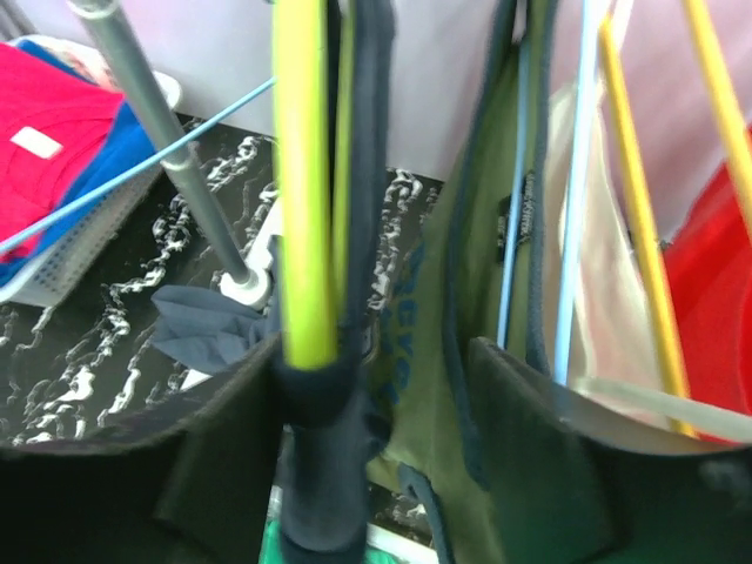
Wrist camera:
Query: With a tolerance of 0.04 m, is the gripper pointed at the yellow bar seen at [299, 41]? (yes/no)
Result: no
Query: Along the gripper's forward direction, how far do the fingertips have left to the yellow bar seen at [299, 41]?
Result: 0.9 in ahead.
